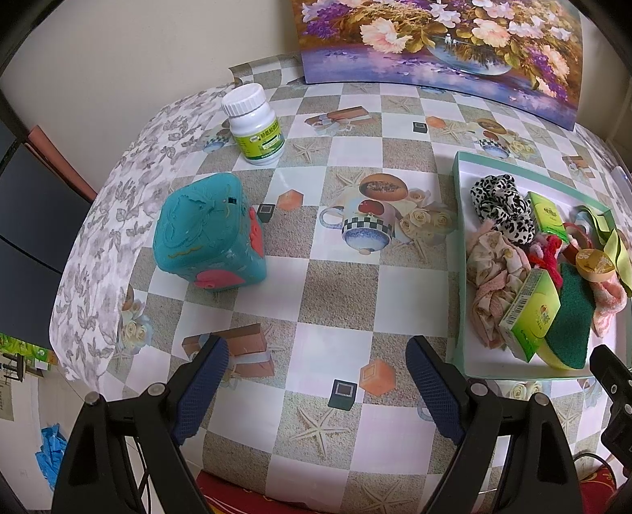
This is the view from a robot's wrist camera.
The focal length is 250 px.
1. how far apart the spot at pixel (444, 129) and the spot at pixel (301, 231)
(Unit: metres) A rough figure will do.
0.25 m
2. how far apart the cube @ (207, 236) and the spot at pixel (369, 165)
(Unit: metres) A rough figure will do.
0.20 m
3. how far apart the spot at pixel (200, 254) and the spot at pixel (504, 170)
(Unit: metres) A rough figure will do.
0.33 m
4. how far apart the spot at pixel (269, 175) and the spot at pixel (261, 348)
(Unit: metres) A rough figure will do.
0.20 m
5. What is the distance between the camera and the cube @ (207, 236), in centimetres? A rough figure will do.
16 cm
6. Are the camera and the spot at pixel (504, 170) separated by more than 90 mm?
Yes
